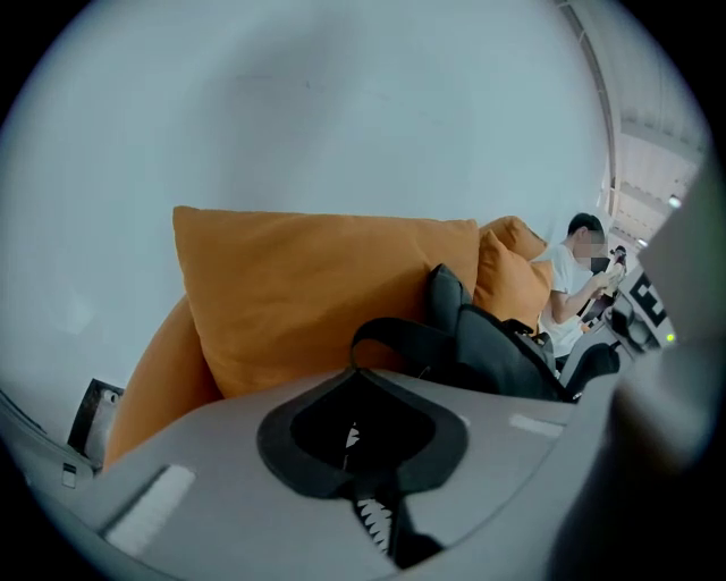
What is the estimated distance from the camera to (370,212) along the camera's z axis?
37.1 cm

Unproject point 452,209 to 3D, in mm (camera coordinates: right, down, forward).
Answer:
(251, -220, 419)

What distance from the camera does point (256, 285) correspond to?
17.4 centimetres

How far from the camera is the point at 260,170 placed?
0.258 meters

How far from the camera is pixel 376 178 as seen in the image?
1.090ft

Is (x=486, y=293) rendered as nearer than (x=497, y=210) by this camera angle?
Yes

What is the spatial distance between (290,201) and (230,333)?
10.57 inches

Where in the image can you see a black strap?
(397, 333)

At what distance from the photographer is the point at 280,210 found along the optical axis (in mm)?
312

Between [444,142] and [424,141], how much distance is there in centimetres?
5.7

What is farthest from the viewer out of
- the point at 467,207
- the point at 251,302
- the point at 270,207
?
the point at 467,207

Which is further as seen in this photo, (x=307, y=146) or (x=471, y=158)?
(x=471, y=158)

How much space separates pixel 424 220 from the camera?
296 mm

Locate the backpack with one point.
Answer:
(511, 351)

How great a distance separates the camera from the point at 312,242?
20.0cm

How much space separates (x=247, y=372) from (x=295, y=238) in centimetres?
17.4

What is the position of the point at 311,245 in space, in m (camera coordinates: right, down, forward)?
(-0.061, -0.052, 0.199)

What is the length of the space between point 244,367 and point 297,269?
13.7cm

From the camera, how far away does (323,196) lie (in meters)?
0.324
